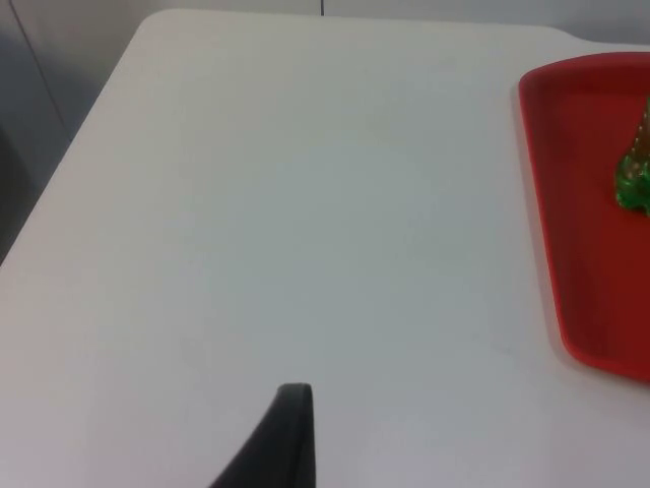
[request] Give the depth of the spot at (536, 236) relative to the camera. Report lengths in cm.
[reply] 51.7
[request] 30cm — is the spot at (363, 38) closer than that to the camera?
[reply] nope
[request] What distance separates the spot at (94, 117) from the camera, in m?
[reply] 0.626
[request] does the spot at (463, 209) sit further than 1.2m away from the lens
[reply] nope
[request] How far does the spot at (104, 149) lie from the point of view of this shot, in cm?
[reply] 59.4
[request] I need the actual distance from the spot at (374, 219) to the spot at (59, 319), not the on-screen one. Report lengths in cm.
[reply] 26.0
